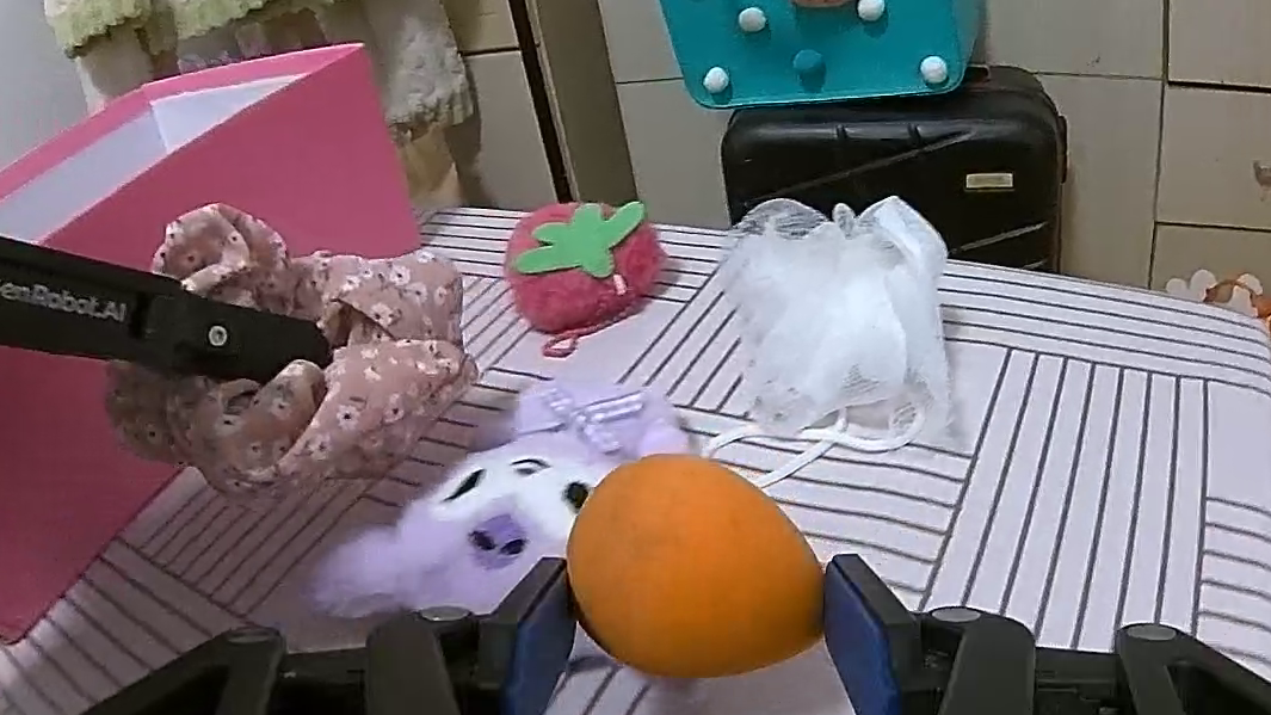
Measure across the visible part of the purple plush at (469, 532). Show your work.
Real span ≈ 9.9 cm
Edges: (364, 617), (647, 391)
Span in pixels = √((647 - 364)² + (617 - 391)²) = 362 px
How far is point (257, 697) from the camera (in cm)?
7.7
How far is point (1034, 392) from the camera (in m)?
0.278
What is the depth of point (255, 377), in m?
0.192
